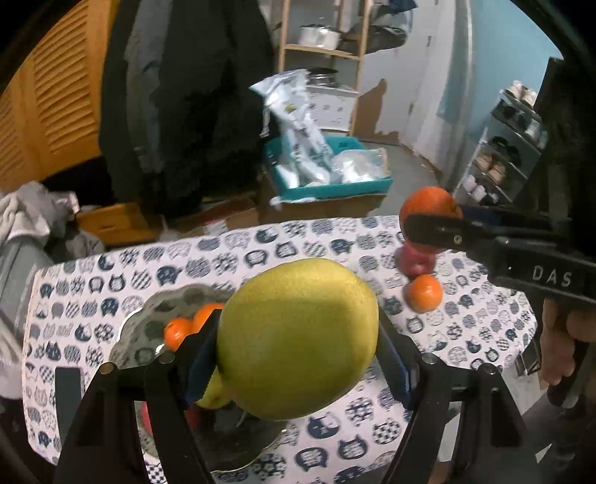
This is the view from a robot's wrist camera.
distance from camera to the grey bowl at column 148, row 324?
28.3 centimetres
In this picture, how far from the camera is the small orange at column 425, row 293?
32.1 centimetres
Straight-line distance, the small orange at column 425, row 293 to the spot at pixel column 315, row 318?
31.8 centimetres
How far away does the yellow-green apple at column 298, row 339 sit from the point where this was shot?
7.3 centimetres
Is the camera closer to the spot at pixel column 315, row 318 than to the spot at pixel column 155, row 305? (Y/N)
Y
checking depth order, the spot at pixel column 286, row 149 or the spot at pixel column 311, row 111 nearer the camera?
The spot at pixel column 286, row 149
